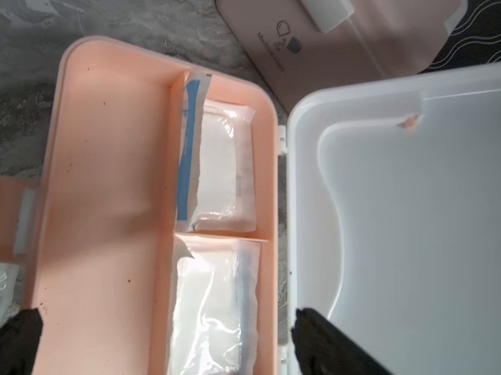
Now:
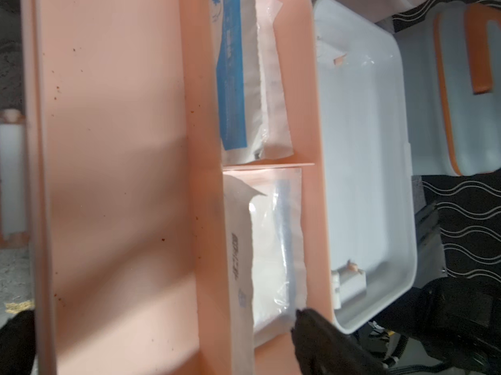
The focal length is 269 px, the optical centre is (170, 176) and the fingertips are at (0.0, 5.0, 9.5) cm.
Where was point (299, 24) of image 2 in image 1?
[266, 127]
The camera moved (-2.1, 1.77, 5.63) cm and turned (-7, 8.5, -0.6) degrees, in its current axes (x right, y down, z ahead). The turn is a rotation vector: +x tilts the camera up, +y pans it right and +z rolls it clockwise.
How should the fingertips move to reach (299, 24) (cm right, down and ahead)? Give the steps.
Match in image 1: (266, 127)
Lens distortion: small, but non-square pixels can throw off triangulation
Depth ≈ 15.9 cm
Right of the camera ≈ 7.7 cm
Down from the camera ≈ -8.4 cm
Offset = (right, down, depth) − fingertips = (7.7, -8.4, 15.9) − (0.0, 5.0, 9.5) = (7.7, -13.4, 6.4) cm
Would closing now pinch that exact spot? no
